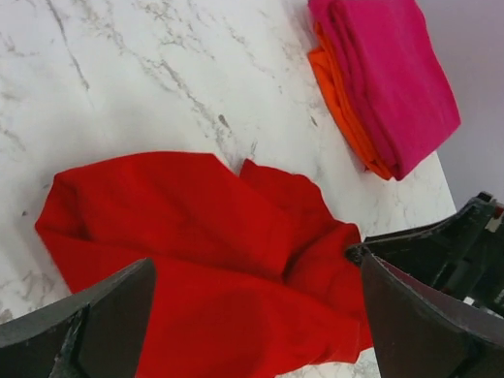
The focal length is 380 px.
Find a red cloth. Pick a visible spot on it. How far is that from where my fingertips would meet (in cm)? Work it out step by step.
Where the fingertips would meet: pixel (256, 267), depth ≈ 14.9 cm
Red cloth: pixel (258, 298), depth ≈ 25.2 cm
Forward = object depth − fingertip depth = 25.2 − 14.9 = 10.3 cm
Right of the fingertips ≈ 0.0 cm
Down from the fingertips ≈ 3.3 cm
Straight-line distance = √(forward² + right² + down²) = √(10.3² + 0.0² + 3.3²) = 10.8 cm
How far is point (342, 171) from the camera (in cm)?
45.7
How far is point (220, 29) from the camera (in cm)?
37.1
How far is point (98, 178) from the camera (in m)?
0.241
